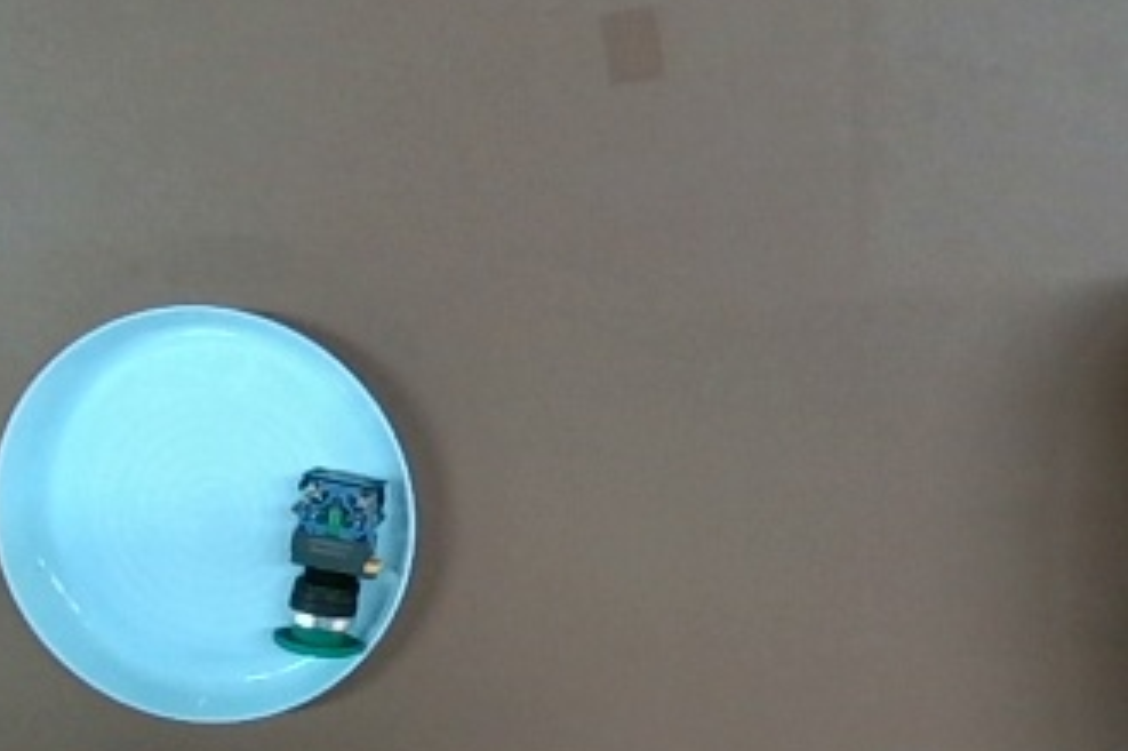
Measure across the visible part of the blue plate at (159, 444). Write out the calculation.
Real span: about 18.5 cm
Edges: (59, 659), (347, 370)
Apparent span = sqrt((347 - 59)^2 + (659 - 370)^2) = 408 px
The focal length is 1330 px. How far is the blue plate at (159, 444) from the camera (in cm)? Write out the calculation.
Depth = focal length * real span / apparent span = 1330 * 18.5 / 408 = 60.3 cm
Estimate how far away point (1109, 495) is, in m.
0.598
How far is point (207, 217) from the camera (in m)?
0.580
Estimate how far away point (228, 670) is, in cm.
60.9
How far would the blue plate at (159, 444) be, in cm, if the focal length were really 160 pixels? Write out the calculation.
Depth = focal length * real span / apparent span = 160 * 18.5 / 408 = 7.3 cm
